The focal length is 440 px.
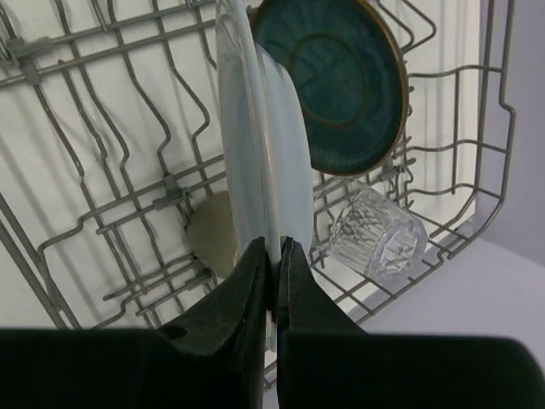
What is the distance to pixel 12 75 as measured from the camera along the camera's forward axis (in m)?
0.265

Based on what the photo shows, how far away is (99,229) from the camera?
0.329 m

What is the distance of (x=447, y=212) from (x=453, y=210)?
0.049 ft

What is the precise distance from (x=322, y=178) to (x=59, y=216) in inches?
9.17

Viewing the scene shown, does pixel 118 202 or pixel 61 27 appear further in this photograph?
pixel 118 202

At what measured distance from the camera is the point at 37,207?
30.3cm

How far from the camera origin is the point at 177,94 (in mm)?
324

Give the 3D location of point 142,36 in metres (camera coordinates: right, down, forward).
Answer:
(-0.087, -0.113, 0.295)

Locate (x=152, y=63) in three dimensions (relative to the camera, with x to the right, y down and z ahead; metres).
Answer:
(-0.083, -0.098, 0.306)

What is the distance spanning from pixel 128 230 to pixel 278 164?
0.234 m

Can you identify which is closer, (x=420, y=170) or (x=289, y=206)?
(x=289, y=206)

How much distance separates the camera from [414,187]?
0.519 meters

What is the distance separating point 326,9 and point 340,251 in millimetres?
222

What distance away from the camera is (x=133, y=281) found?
363mm

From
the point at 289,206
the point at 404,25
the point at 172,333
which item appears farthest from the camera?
the point at 404,25

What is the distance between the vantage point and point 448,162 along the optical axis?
0.542m

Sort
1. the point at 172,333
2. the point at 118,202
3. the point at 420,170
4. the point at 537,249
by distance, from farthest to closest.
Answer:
the point at 537,249 > the point at 420,170 > the point at 118,202 > the point at 172,333

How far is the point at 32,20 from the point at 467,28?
426mm

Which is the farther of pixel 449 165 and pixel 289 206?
pixel 449 165

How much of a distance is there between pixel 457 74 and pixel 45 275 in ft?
1.473

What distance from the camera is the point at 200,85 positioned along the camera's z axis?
33.1 centimetres

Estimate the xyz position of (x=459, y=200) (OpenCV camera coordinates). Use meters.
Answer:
(0.255, -0.005, 0.585)

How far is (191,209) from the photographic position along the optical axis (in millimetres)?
364
